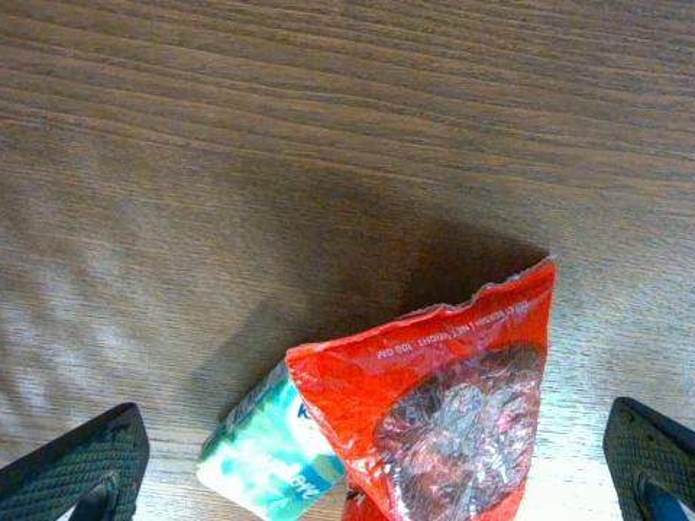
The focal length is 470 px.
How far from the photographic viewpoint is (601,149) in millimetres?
168

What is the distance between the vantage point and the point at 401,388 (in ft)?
0.508

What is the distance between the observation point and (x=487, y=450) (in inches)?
6.92

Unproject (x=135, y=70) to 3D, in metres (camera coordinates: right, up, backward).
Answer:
(-0.076, 0.069, -0.175)

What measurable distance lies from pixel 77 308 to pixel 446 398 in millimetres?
165

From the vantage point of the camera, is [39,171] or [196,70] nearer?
[196,70]

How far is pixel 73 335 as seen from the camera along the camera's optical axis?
22.1 cm

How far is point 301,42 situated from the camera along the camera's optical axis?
0.165 metres

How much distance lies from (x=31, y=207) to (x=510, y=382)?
20.3cm

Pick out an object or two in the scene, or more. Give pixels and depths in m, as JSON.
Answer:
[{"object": "small green packet", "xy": [262, 456], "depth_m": 0.200}, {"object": "bench", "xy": [348, 145], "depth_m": 0.177}, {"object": "red snack bag", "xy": [443, 405], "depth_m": 0.161}]

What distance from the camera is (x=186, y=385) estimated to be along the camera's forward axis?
0.226 m

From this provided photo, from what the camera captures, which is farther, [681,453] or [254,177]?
[254,177]

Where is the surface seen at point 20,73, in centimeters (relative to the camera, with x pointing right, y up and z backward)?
(-11.9, 6.9, -17.9)

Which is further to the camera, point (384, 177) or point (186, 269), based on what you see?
point (186, 269)

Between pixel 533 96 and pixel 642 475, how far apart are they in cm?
12.9

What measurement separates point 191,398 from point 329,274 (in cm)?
9.5

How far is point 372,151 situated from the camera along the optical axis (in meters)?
0.177

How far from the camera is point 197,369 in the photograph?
0.222m
